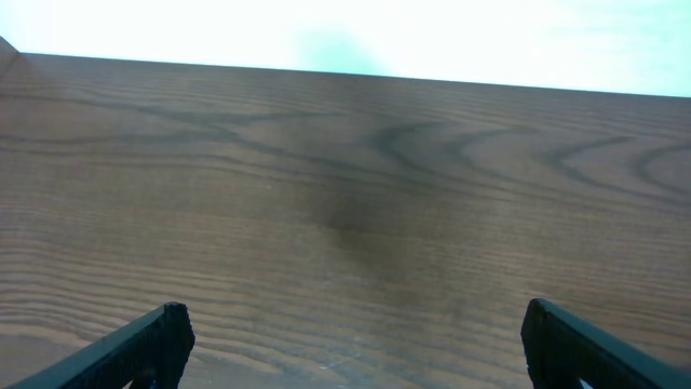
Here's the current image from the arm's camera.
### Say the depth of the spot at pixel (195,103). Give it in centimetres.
The spot at pixel (195,103) sits about 44.9 cm away.

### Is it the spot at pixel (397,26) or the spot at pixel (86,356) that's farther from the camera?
The spot at pixel (397,26) is more distant.

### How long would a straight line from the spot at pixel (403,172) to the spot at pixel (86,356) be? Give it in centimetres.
Best guess: 35.5 cm.

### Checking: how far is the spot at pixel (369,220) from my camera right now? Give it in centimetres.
37.5 cm from the camera.

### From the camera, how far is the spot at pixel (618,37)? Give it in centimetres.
35.9 cm from the camera.

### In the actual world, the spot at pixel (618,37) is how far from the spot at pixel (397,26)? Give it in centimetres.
approx 22.7 cm

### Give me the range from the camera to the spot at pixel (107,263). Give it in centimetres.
36.6 cm or so.

